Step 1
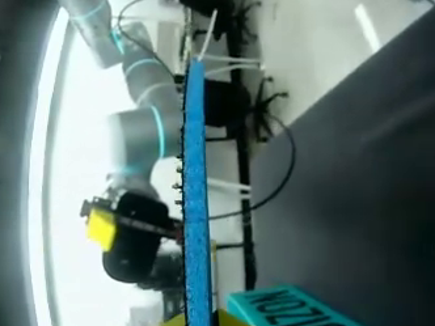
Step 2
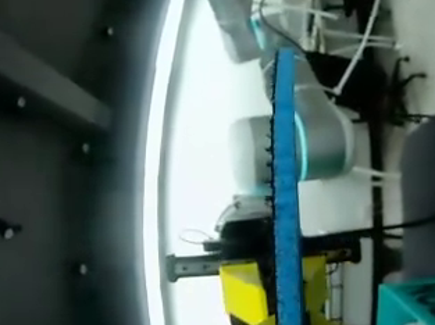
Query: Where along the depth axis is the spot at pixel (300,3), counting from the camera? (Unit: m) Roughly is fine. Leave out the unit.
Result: 3.4
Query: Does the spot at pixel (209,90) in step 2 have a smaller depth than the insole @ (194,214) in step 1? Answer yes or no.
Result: no
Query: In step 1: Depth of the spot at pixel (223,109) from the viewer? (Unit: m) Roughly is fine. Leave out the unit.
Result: 2.3
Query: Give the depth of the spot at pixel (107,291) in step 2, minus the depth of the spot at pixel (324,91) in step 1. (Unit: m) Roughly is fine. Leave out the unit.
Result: 1.3
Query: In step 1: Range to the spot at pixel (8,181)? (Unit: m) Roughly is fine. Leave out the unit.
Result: 2.5
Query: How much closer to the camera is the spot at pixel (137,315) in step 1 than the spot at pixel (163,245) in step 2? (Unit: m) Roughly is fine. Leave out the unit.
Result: 0.9
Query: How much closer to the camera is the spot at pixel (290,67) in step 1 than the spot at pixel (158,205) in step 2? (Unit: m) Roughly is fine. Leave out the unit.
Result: 1.2
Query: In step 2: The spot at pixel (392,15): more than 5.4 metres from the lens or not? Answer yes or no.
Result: no
